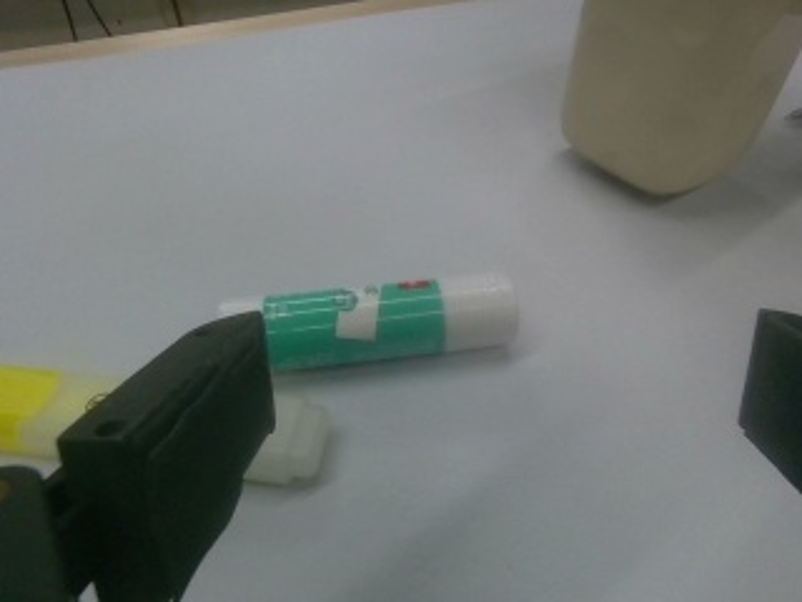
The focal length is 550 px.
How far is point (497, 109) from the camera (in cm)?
33.3
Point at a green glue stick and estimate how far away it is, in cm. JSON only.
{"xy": [337, 327], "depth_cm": 17.2}
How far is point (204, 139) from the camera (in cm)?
29.0
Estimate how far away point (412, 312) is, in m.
0.18
